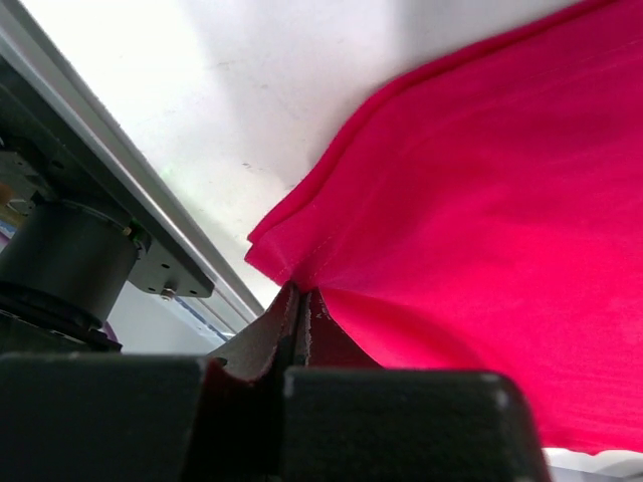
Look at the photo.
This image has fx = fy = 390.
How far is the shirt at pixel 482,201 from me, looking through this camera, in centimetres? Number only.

17.4

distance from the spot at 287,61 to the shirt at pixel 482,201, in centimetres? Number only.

10.1

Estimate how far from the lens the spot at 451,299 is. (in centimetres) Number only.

23.9

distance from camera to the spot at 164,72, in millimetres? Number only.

155

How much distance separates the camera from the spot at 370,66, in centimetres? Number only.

13.6

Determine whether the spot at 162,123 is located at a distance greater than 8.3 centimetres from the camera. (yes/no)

yes

